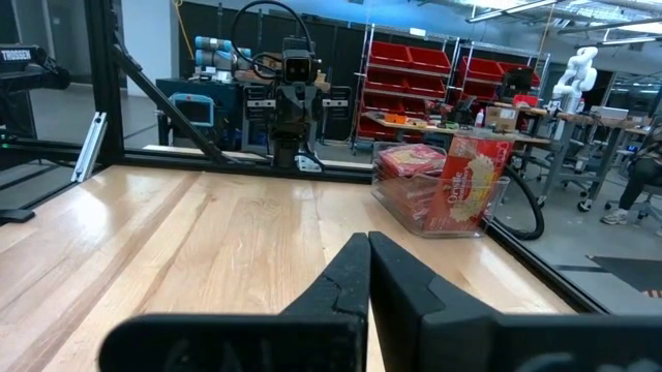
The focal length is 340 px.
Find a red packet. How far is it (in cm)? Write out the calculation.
Pixel: (479, 155)
Edges: (452, 231), (484, 139)
Apparent span = sqrt((484 - 452)^2 + (231 - 139)^2) = 97 px
True span: about 15.2 cm
Depth = focal length * true span / apparent span = 340 * 15.2 / 97 = 53.3 cm
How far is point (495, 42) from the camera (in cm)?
468.1
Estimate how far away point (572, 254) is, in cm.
253.3
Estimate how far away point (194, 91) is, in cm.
251.3
